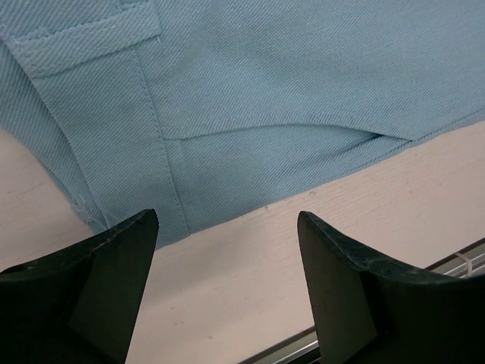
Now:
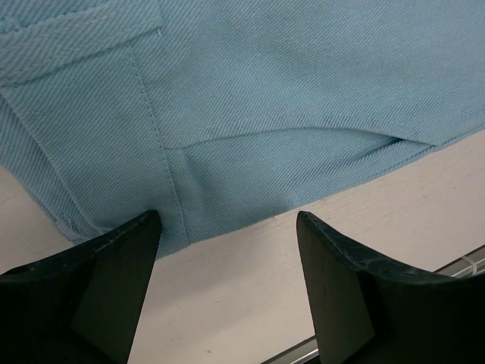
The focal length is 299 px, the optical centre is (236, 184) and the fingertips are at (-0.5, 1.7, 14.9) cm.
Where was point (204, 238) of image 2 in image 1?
[203, 228]
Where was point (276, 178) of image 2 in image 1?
[266, 170]
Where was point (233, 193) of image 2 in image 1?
[226, 182]
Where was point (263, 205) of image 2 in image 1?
[255, 193]
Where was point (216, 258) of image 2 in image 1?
[215, 246]
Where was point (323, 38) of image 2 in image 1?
[302, 45]
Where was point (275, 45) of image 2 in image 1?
[260, 51]
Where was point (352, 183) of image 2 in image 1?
[337, 174]
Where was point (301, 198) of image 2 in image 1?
[290, 188]
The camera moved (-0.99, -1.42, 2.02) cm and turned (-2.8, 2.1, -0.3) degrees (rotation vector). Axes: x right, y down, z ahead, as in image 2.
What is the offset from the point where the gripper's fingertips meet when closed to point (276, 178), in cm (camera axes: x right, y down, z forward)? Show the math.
Match in image 1: (266, 170)
Lens distortion: small
With the camera's turn undone = (266, 170) rotated by (2.8, -2.1, 0.3) degrees = (255, 156)
Disparity in y = 156 - 178 = -22 px
Pixels from centre = 156 - 184 = -28 px
Depth = (focal length * move down - pixels from centre * move ahead) / disparity = (299 * (-1.42) - (-28) * 2.02) / (-22) = (-424.58 - (-56.56)) / (-22) = -368.02 / (-22) = 16.7 cm
Right of the camera = (x - centre x) * depth / focal length = (276 - 236) * 16.7 / 299 = 2.2 cm
Down from the camera = (y - centre y) * depth / focal length = (178 - 184) * 16.7 / 299 = -0.3 cm
Offset = (right, down, depth) - fingertips = (2.2, -0.3, 16.7) - (-0.5, 1.7, 14.9) = (2.7, -2.0, 1.8) cm
Between the fingers? no
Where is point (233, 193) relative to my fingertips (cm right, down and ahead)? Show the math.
Match in image 1: (226, 182)
Lens distortion: small
With the camera's turn undone = (226, 182) rotated by (2.8, -2.1, 0.3) degrees = (215, 167)
Disparity in y = 167 - 193 = -26 px
Pixels from centre = 167 - 184 = -17 px
Depth = (focal length * move down - pixels from centre * move ahead) / disparity = (299 * (-1.42) - (-17) * 2.02) / (-26) = (-424.58 - (-34.34)) / (-26) = -390.24 / (-26) = 15.0 cm
Right of the camera = (x - centre x) * depth / focal length = (233 - 236) * 15.0 / 299 = -0.2 cm
Down from the camera = (y - centre y) * depth / focal length = (193 - 184) * 15.0 / 299 = 0.5 cm
Offset = (right, down, depth) - fingertips = (-0.2, 0.5, 15.0) - (-0.5, 1.7, 14.9) = (0.3, -1.2, 0.1) cm
Between the fingers? maybe
